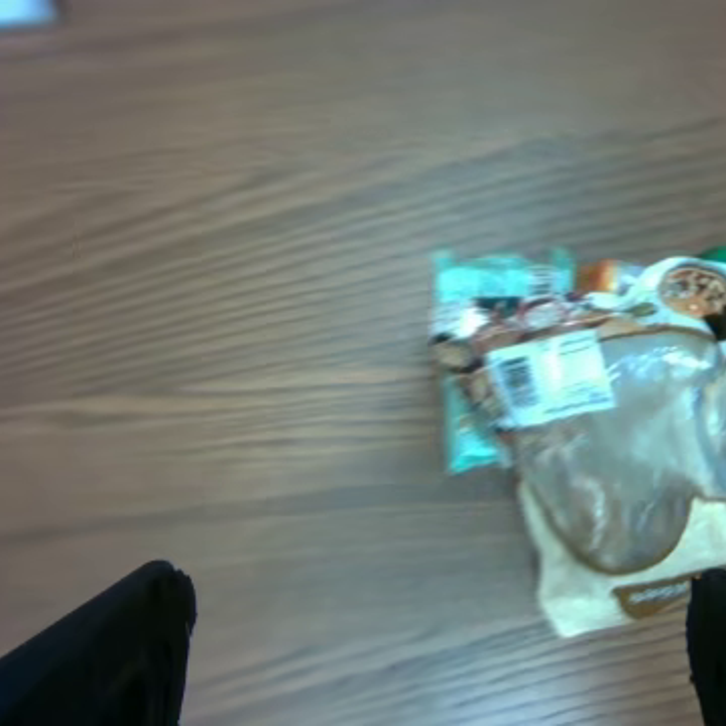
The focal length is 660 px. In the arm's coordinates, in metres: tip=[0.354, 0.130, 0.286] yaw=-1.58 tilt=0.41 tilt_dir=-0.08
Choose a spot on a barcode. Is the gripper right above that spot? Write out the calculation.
Barcode: at (515, 370)
Where the gripper would land: (441, 407)
Gap right in the image ≈ 0.033 m
Gap up in the image ≈ 0.025 m
Image right, in the arm's axes = (cos(yaw), sin(yaw)) = (cos(-1.58), sin(-1.58)) = (-0.009, -1.000)
Image up, in the arm's axes = (-sin(yaw), cos(yaw)) = (1.000, -0.009)
Move = gap right · image right + gap up · image up = 0.033 · (-0.009, -1.000) + 0.025 · (1.000, -0.009) = (0.025, -0.033) m
Goal = tip + move = (0.354, 0.130) + (0.025, -0.033) = (0.379, 0.097) m
Length of the move = √(0.025² + (-0.033)²) = 0.041 m
Lined up (within 0.02 m)? 0.041 ≥ 0.02, so no
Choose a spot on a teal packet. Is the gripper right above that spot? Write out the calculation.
Teal packet: at (497, 275)
Where the gripper would land: (441, 407)
Gap right in the image ≈ 0.030 m
Gap up in the image ≈ 0.076 m
Image right, in the arm's axes = (cos(yaw), sin(yaw)) = (cos(-1.58), sin(-1.58)) = (-0.009, -1.000)
Image up, in the arm's axes = (-sin(yaw), cos(yaw)) = (1.000, -0.009)
Move = gap right · image right + gap up · image up = 0.030 · (-0.009, -1.000) + 0.076 · (1.000, -0.009) = (0.076, -0.031) m
Goal = tip + move = (0.354, 0.130) + (0.076, -0.031) = (0.430, 0.099) m
Length of the move = √(0.076² + (-0.031)²) = 0.082 m
Lined up (within 0.02 m)? 0.082 ≥ 0.02, so no
